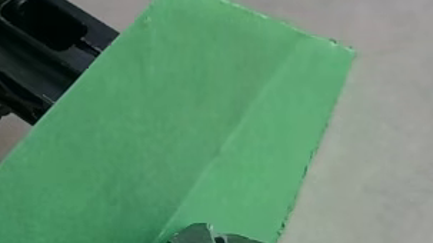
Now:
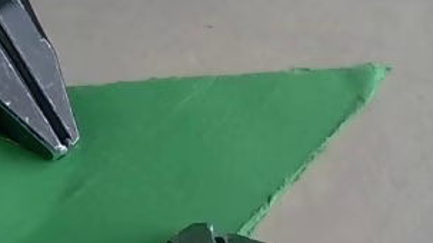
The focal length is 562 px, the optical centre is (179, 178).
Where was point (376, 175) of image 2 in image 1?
[376, 127]
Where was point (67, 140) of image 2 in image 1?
moved
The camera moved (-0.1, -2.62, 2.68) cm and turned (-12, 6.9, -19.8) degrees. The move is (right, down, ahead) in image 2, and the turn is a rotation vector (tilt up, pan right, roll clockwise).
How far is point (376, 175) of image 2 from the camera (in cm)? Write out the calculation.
Match in image 1: (376, 127)
Lens distortion: small
Without the rotation = (376, 127) rotated by (12, -6.9, 19.8) degrees = (334, 70)
Shift in y = 70 − 175 = -105 px
Pixels from centre = 70 − 178 = -108 px
Depth = (focal length × move down − pixels from centre × move ahead) / shift = (562 × (-2.62) − (-108) × 2.68) / (-105) = (-1472.44 − (-289.44)) / (-105) = -1183 / (-105) = 11.3 cm
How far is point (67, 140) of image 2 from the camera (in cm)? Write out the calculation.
Match in image 1: it moved, so can't triangulate
Estimated depth ≈ 11.6 cm
